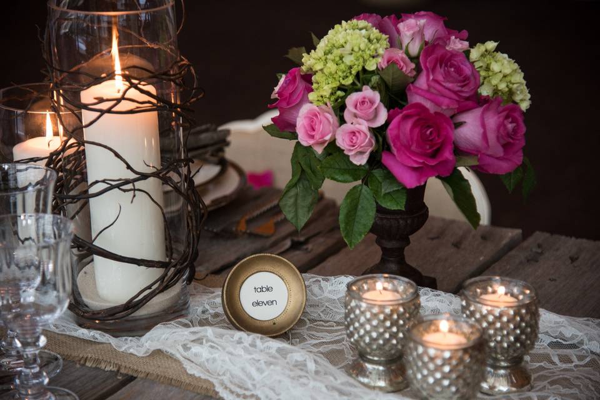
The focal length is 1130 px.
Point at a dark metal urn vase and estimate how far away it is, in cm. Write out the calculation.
Pixel: (399, 237)
Edges: (397, 274), (408, 189)
Size in the image = √((408 - 397)² + (274 - 189)²) = 86 px
Real size ≈ 8.9 cm
Distance = focal length × real size / size in the image = 1130 × 8.9 / 86 = 116.9 cm
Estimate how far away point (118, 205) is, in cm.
108.7
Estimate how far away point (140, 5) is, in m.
1.10
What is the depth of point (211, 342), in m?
1.07
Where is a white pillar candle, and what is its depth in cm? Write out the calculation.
Pixel: (135, 209)
Edges: (119, 70), (130, 297)
Size in the image = √((130 - 119)² + (297 - 70)²) = 227 px
Real size ≈ 21.9 cm
Distance = focal length × real size / size in the image = 1130 × 21.9 / 227 = 109.0 cm
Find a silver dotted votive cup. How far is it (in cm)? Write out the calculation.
Pixel: (503, 329)
Edges: (495, 276), (513, 391)
Size in the image = √((513 - 495)² + (391 - 276)²) = 116 px
Real size ≈ 10.3 cm
Distance = focal length × real size / size in the image = 1130 × 10.3 / 116 = 100.3 cm
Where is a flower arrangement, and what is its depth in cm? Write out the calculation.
Pixel: (397, 116)
Edges: (270, 133), (529, 99)
Size in the image = √((529 - 270)² + (133 - 99)²) = 261 px
Real size ≈ 25.3 cm
Distance = focal length × real size / size in the image = 1130 × 25.3 / 261 = 109.5 cm
